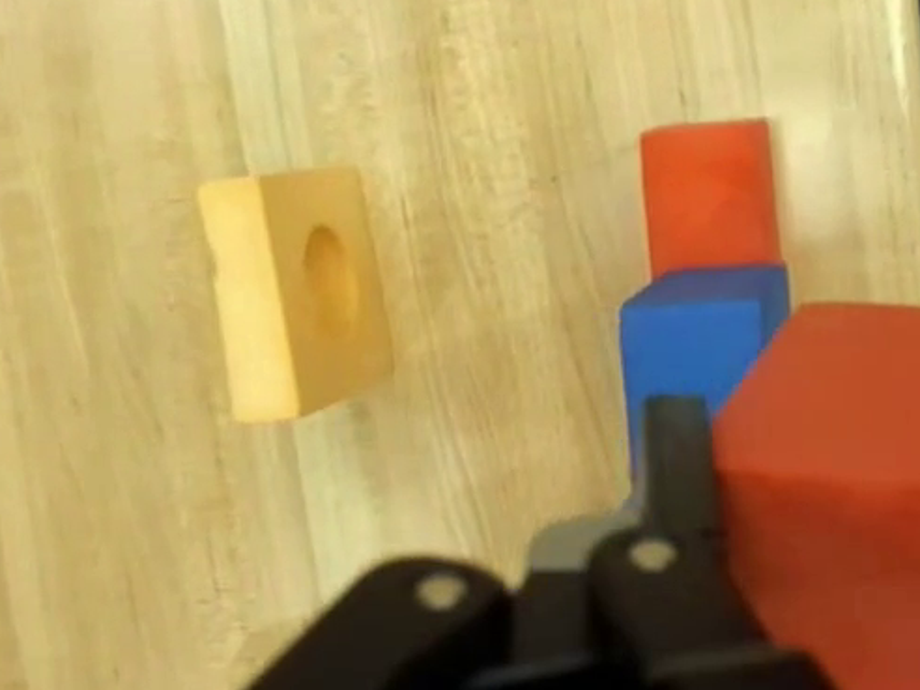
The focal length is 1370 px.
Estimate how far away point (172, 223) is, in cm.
49.9
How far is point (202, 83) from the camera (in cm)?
48.8
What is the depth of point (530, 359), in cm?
47.6
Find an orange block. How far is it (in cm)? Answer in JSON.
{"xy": [876, 444], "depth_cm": 15.8}
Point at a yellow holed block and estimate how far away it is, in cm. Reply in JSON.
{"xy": [287, 219], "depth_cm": 42.1}
